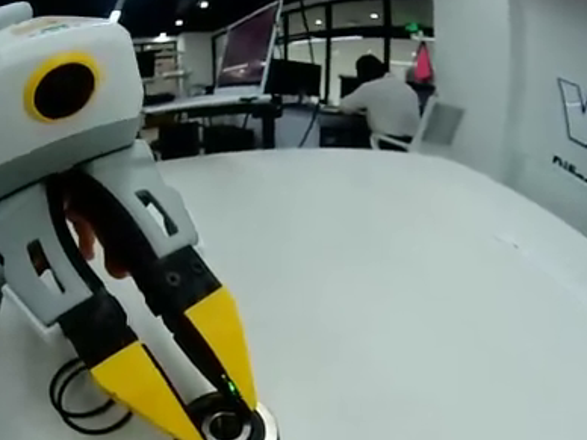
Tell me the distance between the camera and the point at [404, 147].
About 1673 mm.

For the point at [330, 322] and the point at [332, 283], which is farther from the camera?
The point at [332, 283].

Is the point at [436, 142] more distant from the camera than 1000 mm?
Yes.

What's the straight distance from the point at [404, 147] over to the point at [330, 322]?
About 1662 mm.

